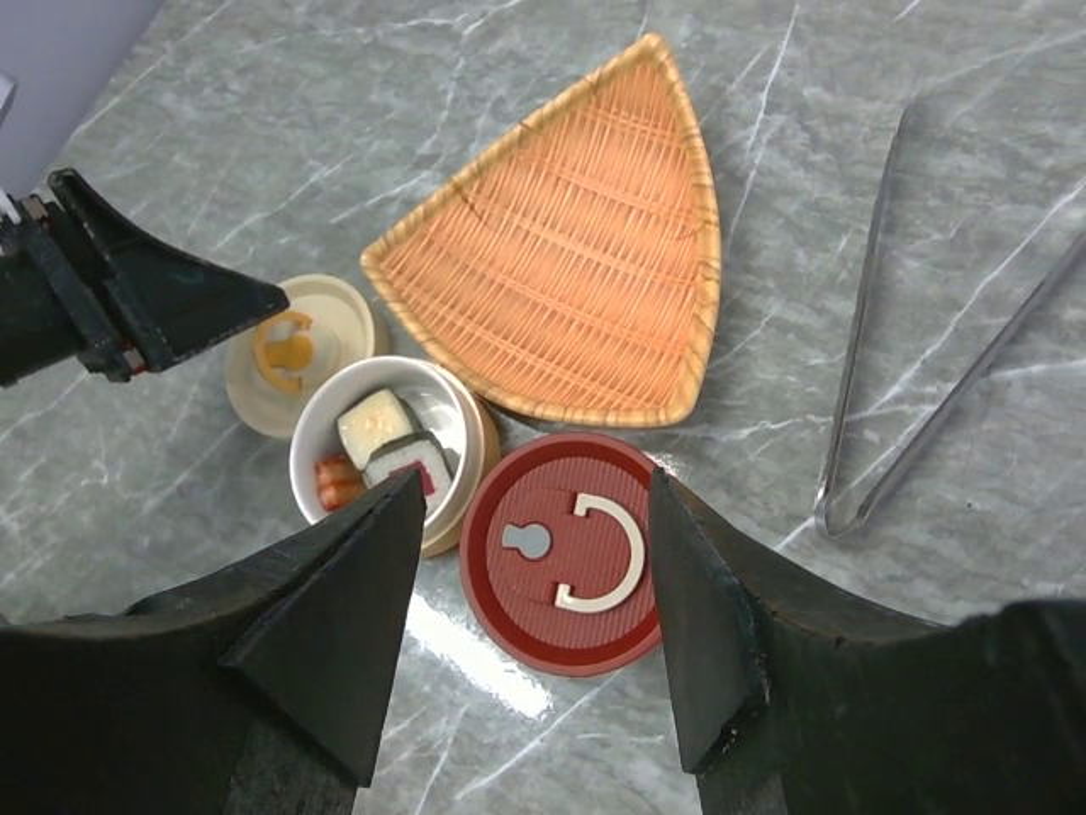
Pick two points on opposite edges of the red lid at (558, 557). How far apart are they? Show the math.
True span ≈ 11.1 cm
Edge pixels: (552, 436), (564, 674)
Span in the image = √((564 - 552)² + (674 - 436)²) = 238 px
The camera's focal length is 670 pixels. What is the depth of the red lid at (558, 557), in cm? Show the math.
Distance = focal length · true span / span in the image = 670 · 11.1 / 238 = 31.2 cm
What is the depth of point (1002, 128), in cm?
38.4
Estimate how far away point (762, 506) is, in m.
0.363
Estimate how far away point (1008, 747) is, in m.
0.034
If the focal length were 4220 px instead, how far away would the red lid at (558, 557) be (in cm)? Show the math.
Distance = focal length · true span / span in the image = 4220 · 11.1 / 238 = 196.8 cm
